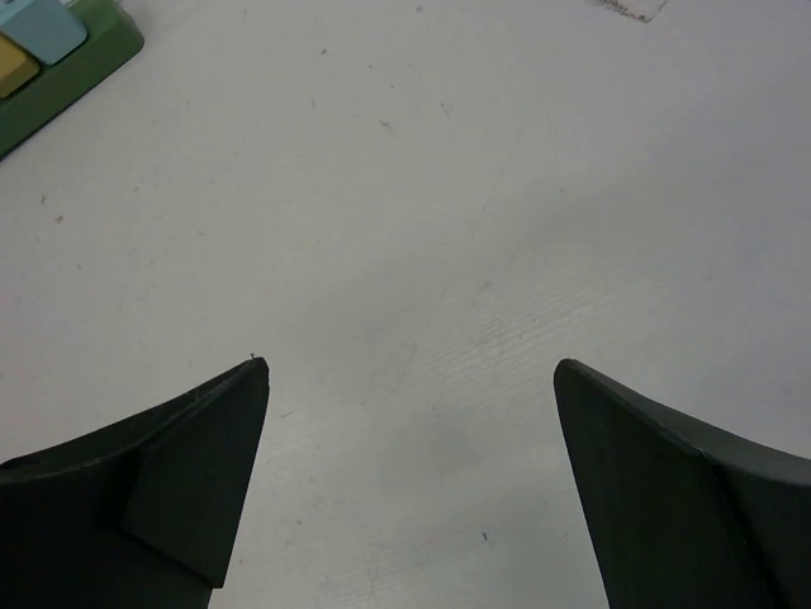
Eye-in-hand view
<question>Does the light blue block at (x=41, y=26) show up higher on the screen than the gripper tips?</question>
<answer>Yes.</answer>
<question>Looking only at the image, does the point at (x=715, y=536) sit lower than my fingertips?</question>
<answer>Yes.</answer>
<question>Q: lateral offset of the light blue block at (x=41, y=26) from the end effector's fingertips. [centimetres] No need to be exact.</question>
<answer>Left: 26 centimeters.</answer>
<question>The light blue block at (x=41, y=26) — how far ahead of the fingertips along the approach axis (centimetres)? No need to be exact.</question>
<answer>Roughly 30 centimeters.</answer>
